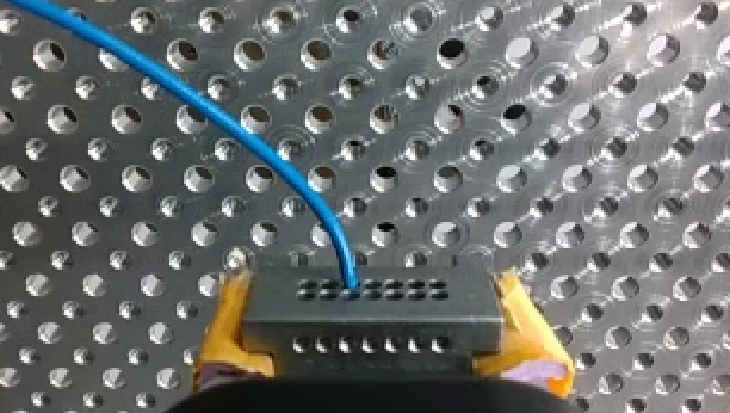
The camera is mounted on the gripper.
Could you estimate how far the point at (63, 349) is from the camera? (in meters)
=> Approx. 0.262 meters.
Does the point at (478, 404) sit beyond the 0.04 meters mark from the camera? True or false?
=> True.
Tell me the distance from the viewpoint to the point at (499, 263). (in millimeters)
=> Approx. 241 millimeters.
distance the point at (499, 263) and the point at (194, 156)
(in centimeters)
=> Approx. 10.6 centimeters.
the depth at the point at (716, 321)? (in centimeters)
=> Approx. 24.8 centimeters.
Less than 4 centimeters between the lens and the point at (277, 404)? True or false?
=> False.
